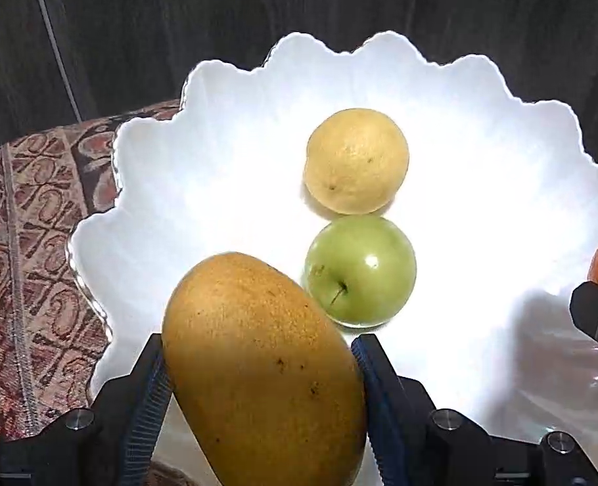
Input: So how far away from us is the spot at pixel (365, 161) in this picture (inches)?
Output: 7.3
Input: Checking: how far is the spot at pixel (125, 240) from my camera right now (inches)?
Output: 5.9
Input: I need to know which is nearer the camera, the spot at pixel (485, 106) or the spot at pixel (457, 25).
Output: spot at pixel (485, 106)
